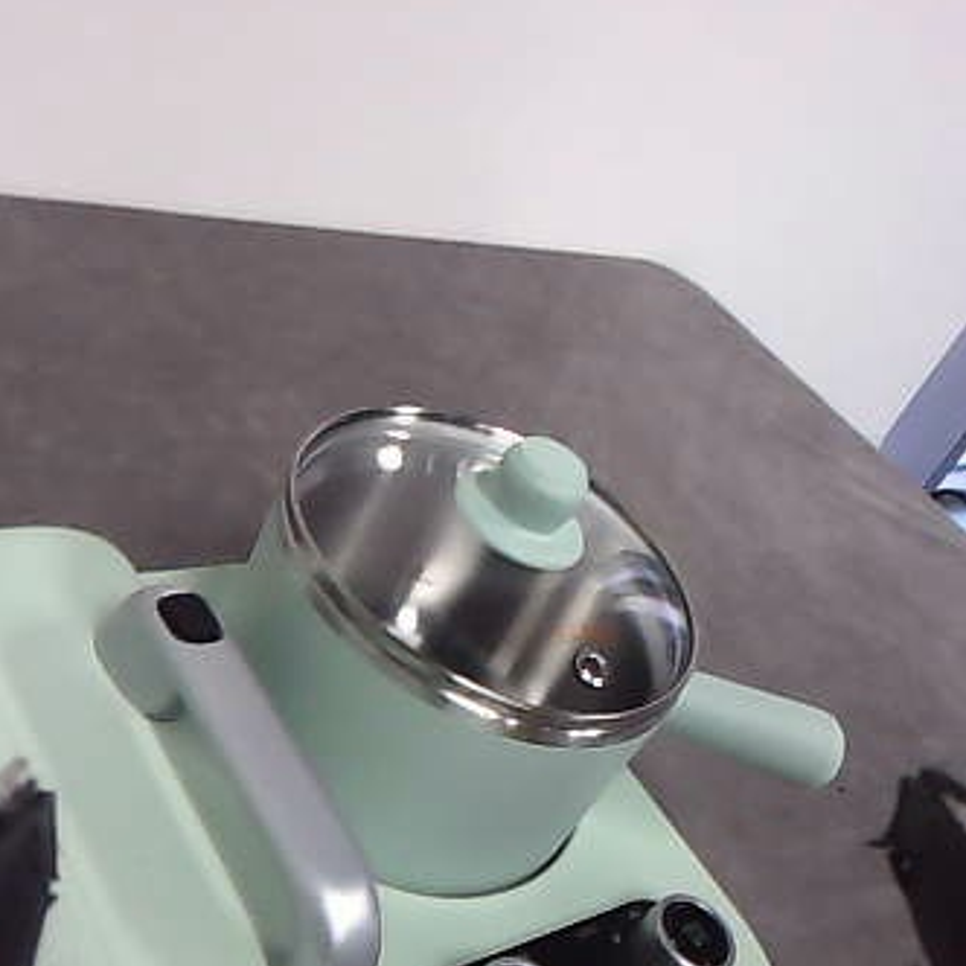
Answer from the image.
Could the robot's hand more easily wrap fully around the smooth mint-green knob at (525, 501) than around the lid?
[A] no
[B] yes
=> [B]
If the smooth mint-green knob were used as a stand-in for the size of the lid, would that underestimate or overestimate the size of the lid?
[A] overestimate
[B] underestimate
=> [B]
